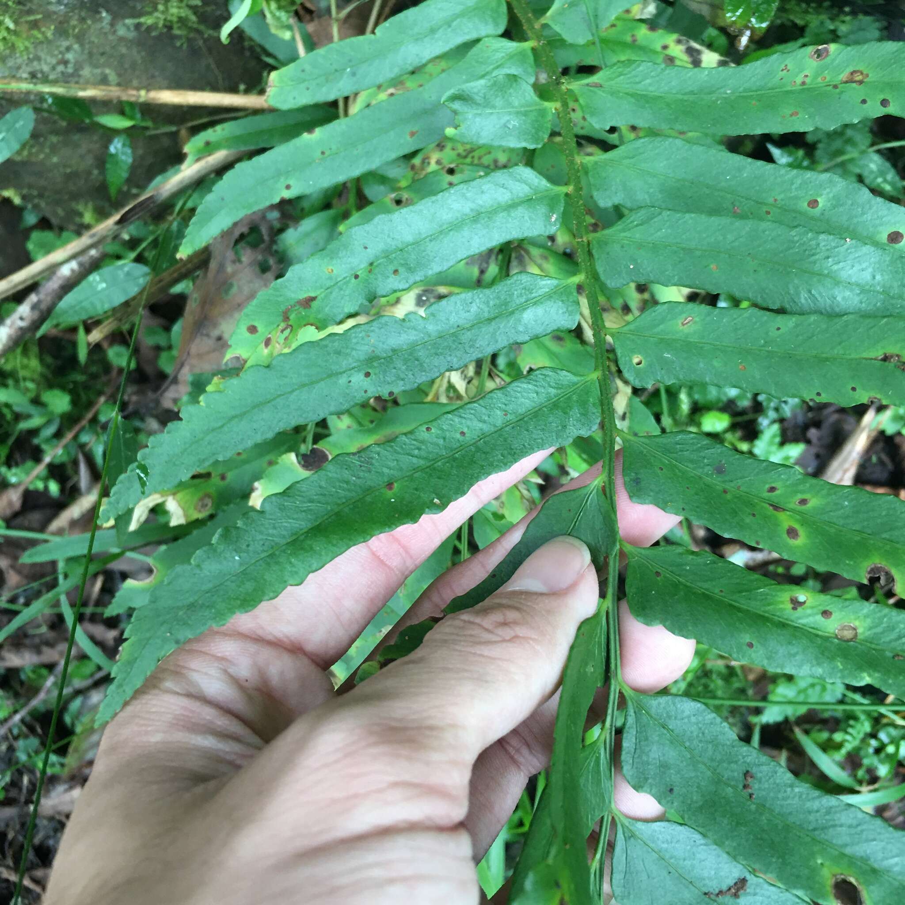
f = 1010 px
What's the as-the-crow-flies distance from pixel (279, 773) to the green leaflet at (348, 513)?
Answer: approx 0.048m
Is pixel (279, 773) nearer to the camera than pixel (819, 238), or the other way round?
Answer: Pretty sure it's pixel (279, 773).
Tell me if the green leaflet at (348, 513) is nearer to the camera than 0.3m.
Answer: Yes.
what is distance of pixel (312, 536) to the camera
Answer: Roughly 0.182m.
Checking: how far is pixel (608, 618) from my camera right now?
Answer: Estimated at 0.195m.
